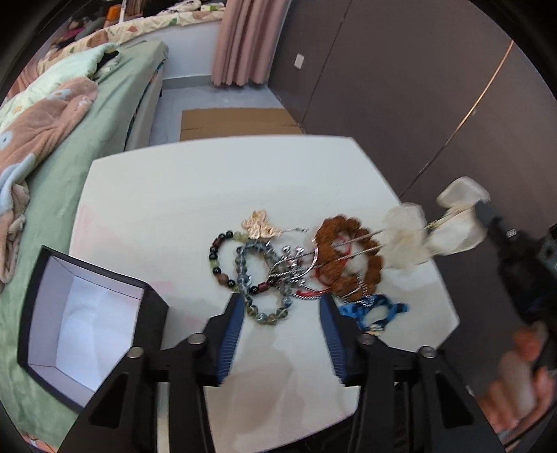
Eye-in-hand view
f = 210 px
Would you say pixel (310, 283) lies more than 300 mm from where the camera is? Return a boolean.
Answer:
False
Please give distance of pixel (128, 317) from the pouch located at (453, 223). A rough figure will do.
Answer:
Approx. 267 mm
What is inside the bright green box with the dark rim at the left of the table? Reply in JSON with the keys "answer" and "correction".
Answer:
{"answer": "nothing, it looks empty", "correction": "the box is white inside with dark sides, not bright green"}
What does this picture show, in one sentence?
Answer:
A robot gripper reaches over a white table with a pile of bracelets and other jewellery, next to an open box, while another arm at the right holds a sheer whitish pouch.
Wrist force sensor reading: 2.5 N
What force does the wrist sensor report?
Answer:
2.5 N
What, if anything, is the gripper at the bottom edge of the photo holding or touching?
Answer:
The gripper at the bottom edge isn't holding anything; its fingers are open above the table.
